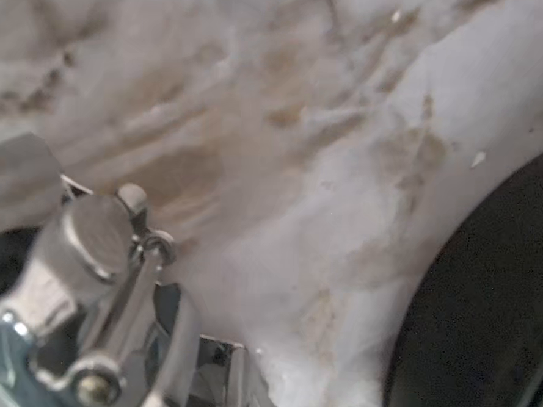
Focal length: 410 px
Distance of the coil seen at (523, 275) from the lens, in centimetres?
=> roughly 8.8 centimetres
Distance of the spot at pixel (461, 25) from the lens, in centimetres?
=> roughly 9.7 centimetres
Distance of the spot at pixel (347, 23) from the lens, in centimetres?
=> roughly 8.9 centimetres
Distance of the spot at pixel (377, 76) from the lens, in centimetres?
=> roughly 9.3 centimetres
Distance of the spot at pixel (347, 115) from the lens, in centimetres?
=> roughly 9.3 centimetres
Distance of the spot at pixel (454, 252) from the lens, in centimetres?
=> roughly 10.3 centimetres
